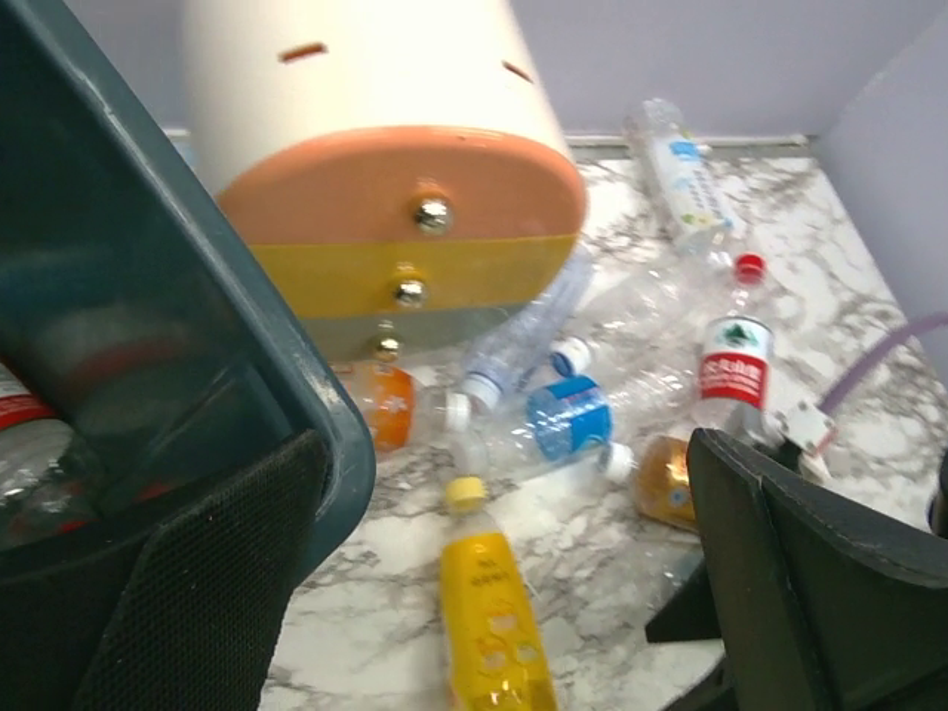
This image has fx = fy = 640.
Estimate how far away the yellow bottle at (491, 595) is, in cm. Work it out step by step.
True size ≈ 5.6 cm
Edge pixels: (441, 601), (525, 592)
Size in pixels = √((525 - 441)² + (601 - 592)²) = 84 px
Distance from the camera = focal length · true size / size in pixels = 640 · 5.6 / 84 = 42.7 cm
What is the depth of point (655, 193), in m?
0.685
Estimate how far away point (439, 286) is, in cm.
42.0
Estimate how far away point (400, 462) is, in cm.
48.7
